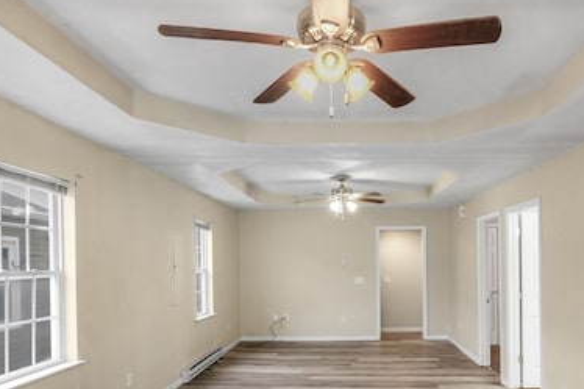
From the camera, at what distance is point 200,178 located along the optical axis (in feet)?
16.0

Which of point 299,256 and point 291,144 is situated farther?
point 299,256

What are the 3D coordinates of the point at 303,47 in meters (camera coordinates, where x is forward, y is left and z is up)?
(1.72, -0.06, 0.55)

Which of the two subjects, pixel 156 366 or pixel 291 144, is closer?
pixel 291 144

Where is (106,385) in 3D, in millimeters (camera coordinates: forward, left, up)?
(3510, 1489, -1565)

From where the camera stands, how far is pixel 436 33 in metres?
1.57

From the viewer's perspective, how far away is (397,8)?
6.57 feet

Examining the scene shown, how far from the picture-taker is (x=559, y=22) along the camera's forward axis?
2.02 metres

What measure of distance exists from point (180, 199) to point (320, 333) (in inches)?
146

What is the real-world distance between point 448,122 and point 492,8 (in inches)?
57.7

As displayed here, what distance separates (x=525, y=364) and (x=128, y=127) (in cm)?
453

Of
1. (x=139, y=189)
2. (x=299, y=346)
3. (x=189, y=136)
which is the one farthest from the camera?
(x=299, y=346)

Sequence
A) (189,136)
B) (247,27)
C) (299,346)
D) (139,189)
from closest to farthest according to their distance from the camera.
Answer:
(247,27)
(189,136)
(139,189)
(299,346)

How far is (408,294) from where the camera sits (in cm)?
836

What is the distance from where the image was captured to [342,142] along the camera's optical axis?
3.50 metres

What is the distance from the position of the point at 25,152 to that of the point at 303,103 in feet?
5.82

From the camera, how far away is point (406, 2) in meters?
1.95

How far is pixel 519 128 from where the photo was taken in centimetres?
296

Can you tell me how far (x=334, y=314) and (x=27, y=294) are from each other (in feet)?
17.3

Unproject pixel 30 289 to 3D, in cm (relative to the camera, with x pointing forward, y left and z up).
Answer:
(303, 173, -66)

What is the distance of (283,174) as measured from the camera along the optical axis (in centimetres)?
532

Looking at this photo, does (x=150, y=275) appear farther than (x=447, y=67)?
Yes

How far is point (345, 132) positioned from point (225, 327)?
4.34 metres
